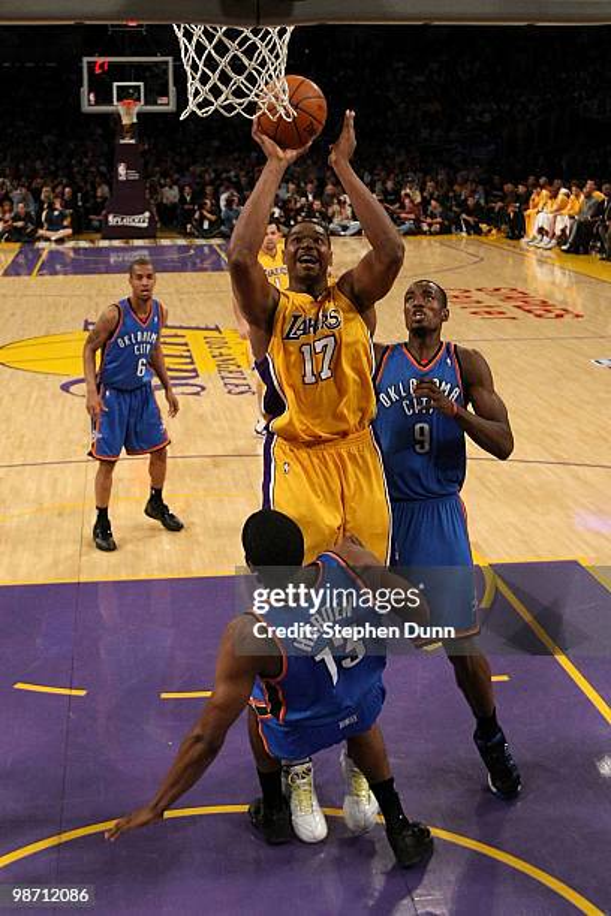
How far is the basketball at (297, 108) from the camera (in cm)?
400.0
